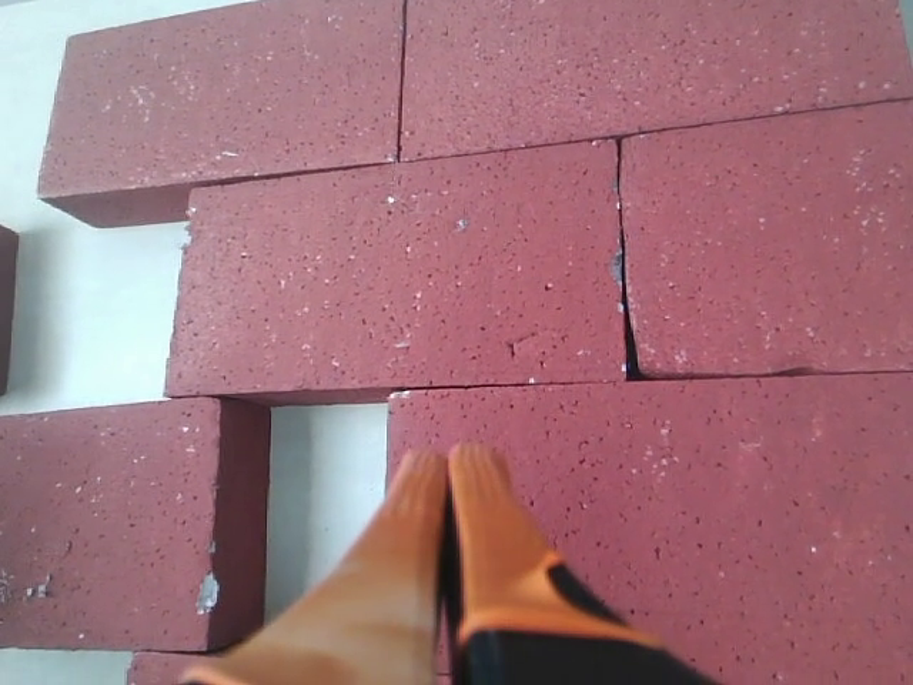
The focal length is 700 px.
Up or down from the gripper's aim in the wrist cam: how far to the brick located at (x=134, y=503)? Target offset 144 mm down.
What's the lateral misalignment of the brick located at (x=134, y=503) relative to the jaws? 159 mm to the left.
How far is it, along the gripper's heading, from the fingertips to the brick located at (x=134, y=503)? 204 mm.
